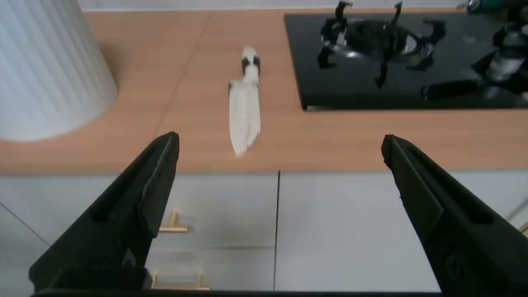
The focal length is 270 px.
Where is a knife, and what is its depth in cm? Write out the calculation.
Position in the image: (246, 107)
Opposite edges: (228, 101), (259, 101)
Size in pixels = 259 - 228 = 31 px
Real size ≈ 4.2 cm
Depth = focal length · real size / size in pixels = 270 · 4.2 / 31 = 36.6 cm
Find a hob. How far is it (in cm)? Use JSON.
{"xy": [388, 49], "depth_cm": 49.8}
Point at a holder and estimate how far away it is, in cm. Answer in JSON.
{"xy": [45, 67], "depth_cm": 30.3}
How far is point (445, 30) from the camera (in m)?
0.56
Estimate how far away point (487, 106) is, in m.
0.38
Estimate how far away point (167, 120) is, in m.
0.36
